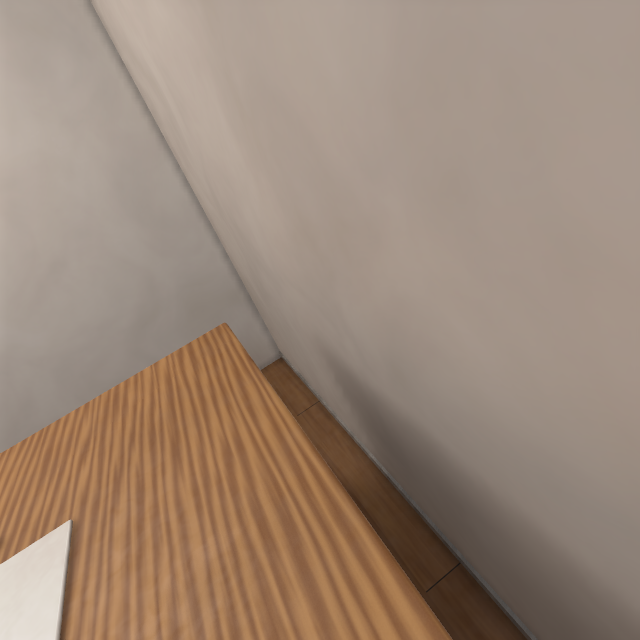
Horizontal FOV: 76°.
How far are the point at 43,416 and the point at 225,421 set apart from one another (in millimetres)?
1558

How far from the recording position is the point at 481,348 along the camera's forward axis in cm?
45.9

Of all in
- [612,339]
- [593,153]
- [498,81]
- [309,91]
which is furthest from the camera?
[309,91]

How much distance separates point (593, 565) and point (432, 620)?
0.25 meters

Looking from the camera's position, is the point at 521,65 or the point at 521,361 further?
the point at 521,361

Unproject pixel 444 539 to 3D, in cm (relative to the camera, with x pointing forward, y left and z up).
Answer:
(114.2, -34.5, -60.9)

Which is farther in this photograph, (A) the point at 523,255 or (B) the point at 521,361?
(B) the point at 521,361

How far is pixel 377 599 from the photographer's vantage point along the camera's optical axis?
1.412 ft

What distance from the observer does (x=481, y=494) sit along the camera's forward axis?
0.71 metres

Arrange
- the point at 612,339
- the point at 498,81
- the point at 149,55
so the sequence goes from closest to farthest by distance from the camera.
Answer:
the point at 498,81 < the point at 612,339 < the point at 149,55

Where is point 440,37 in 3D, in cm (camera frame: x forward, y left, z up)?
(28.7, -8.4, 19.7)

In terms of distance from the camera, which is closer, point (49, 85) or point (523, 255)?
point (523, 255)

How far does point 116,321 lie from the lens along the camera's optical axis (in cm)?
187.4

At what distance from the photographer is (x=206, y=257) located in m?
1.95

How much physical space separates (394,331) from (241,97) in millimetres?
464

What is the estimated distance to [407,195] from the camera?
424 millimetres

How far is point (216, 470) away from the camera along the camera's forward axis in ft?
2.22

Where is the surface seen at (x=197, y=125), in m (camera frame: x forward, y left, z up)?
(1.077, 0.320, 0.509)

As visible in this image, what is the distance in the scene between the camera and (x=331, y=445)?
1.63 m

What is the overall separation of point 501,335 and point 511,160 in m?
0.18

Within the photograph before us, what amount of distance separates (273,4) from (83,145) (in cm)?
149.6

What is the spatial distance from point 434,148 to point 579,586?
24.37 inches

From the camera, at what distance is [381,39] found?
1.106 ft
